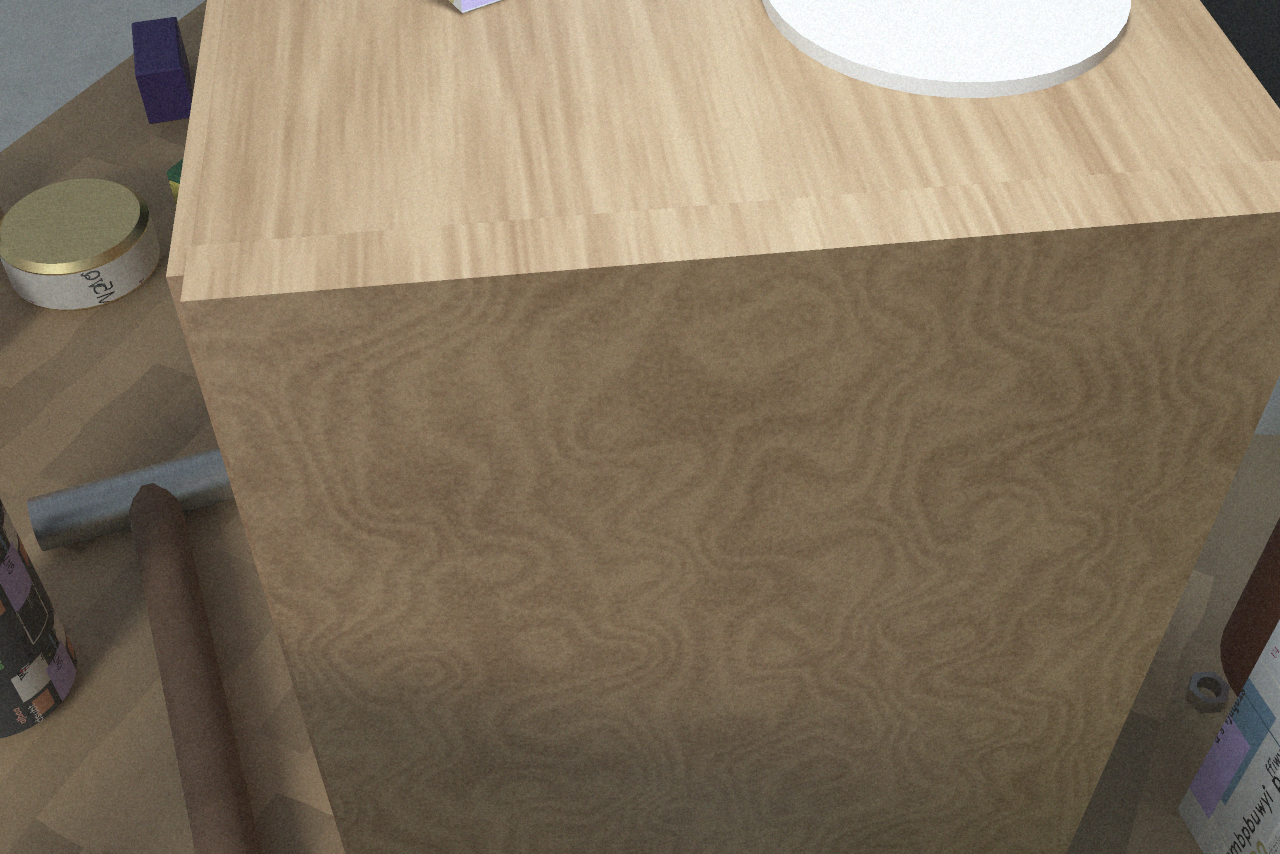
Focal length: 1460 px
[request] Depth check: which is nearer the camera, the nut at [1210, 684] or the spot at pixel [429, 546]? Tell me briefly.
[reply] It's the spot at pixel [429, 546].
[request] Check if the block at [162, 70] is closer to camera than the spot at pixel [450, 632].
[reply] No
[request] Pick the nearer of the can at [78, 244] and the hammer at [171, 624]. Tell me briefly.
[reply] The hammer is closer to the camera.
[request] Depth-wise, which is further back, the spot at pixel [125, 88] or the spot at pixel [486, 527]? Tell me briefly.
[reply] It would be the spot at pixel [125, 88].
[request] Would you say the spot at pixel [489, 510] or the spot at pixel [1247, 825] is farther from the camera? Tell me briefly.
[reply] The spot at pixel [1247, 825], it's more distant.
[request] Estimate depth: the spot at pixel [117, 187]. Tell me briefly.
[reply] Roughly 85.1 cm.
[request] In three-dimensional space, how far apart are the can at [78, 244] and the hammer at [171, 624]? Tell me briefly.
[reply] Around 27.3 cm, point to point.
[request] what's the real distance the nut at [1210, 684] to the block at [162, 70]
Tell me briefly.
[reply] It comes to 71.0 cm.
